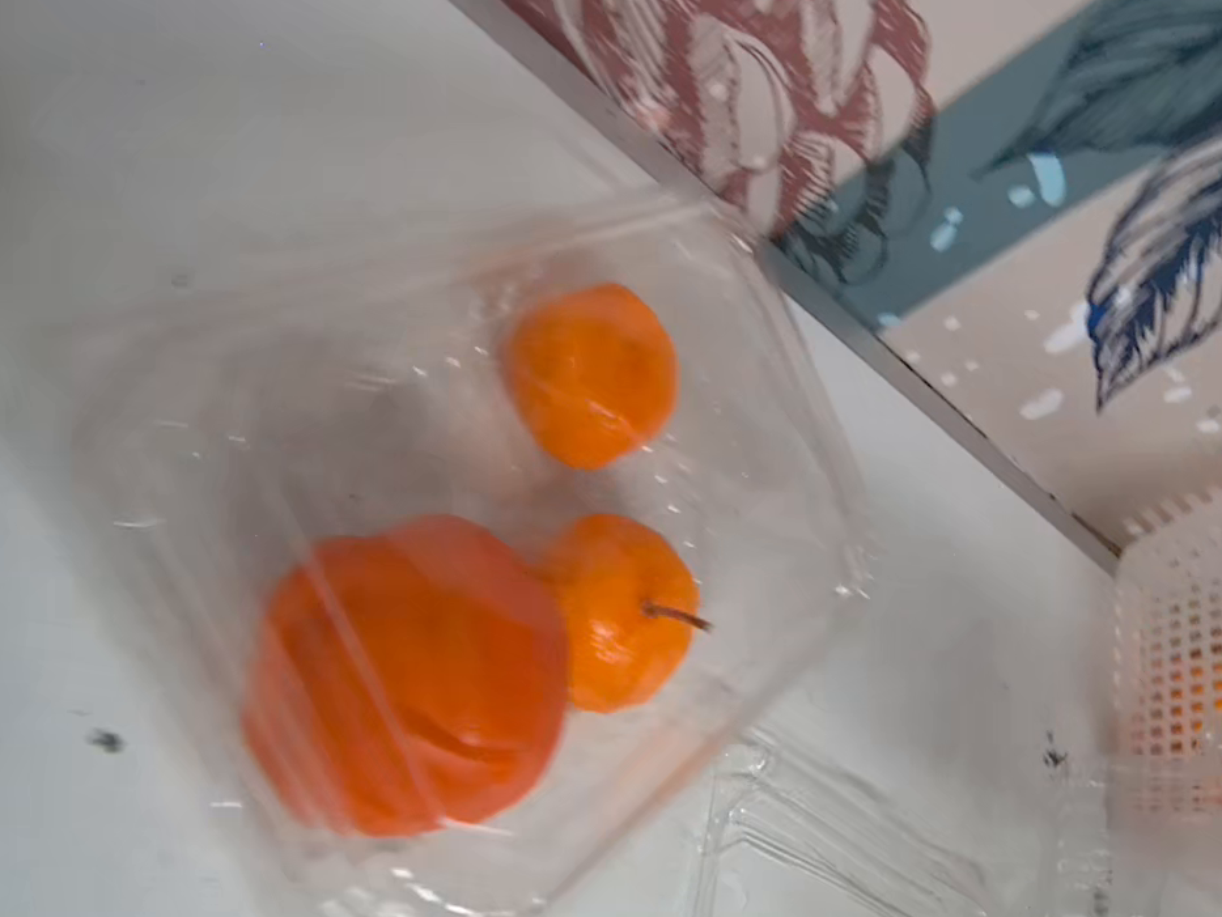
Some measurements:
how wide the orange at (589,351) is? 5.7 cm
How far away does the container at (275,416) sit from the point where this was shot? 25.1 cm
